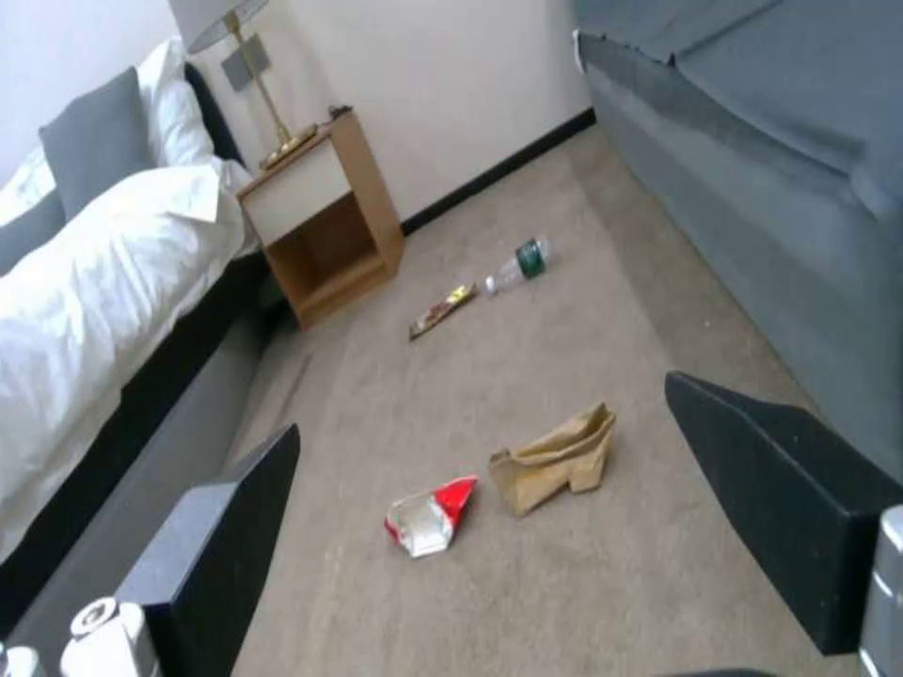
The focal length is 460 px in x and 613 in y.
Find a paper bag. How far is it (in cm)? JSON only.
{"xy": [554, 460], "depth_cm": 66.3}
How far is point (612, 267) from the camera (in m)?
1.00
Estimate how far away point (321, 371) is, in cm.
138.4
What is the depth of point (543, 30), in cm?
161.3
